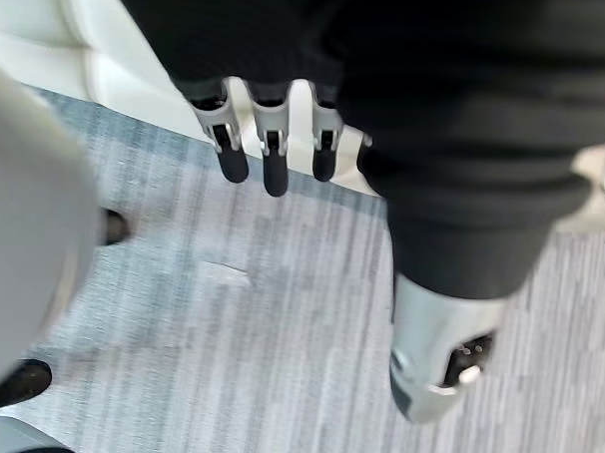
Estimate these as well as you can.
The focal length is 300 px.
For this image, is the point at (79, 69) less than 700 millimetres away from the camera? Yes.
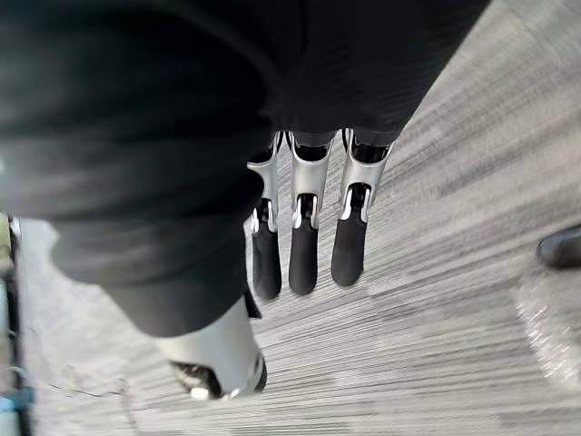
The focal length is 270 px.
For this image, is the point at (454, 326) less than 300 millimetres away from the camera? No.
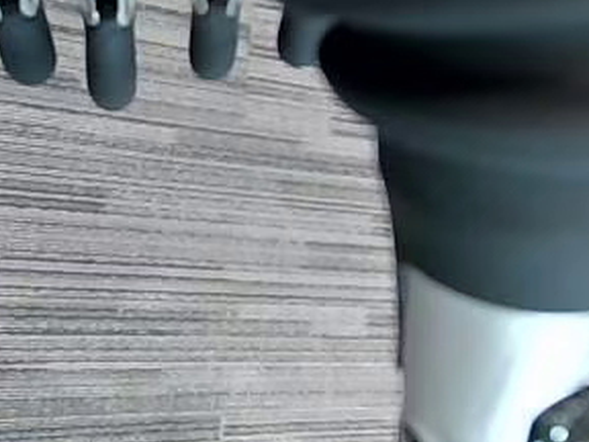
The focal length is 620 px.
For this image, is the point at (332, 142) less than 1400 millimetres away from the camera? Yes.
